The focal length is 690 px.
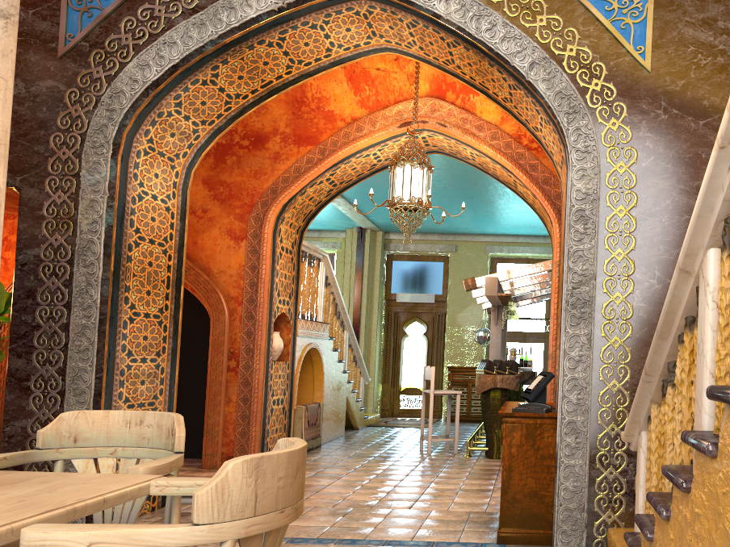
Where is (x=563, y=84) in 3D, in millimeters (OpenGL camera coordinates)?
(1499, 1482, -5299)

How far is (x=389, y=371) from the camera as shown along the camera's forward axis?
16668 millimetres

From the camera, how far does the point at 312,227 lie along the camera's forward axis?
17.0 meters

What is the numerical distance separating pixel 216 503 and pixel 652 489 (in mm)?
2608

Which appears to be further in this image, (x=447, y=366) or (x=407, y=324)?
(x=407, y=324)

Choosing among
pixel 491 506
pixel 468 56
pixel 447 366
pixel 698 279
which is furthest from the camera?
pixel 447 366

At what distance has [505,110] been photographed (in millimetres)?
6623

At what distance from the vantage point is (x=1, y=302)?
942 centimetres

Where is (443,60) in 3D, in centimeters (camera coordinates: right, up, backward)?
(70, 195, -653)

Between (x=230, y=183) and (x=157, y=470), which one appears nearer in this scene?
(x=157, y=470)

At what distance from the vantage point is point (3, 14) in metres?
4.15

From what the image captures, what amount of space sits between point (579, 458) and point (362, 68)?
5.78 meters

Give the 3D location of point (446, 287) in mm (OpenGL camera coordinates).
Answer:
(1943, -329, -16586)

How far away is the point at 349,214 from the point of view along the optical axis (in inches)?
588

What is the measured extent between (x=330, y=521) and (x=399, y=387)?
10.7 m

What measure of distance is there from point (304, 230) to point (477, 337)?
174 inches

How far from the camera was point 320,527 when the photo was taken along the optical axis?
231 inches

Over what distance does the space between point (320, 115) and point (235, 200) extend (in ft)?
4.92

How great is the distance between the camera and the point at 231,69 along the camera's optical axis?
21.3 ft

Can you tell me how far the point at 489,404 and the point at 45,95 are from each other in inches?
249

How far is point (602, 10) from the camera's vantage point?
5406 millimetres

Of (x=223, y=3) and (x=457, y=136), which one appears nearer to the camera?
(x=223, y=3)

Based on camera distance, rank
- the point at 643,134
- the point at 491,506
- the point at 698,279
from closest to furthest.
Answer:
the point at 698,279 < the point at 643,134 < the point at 491,506
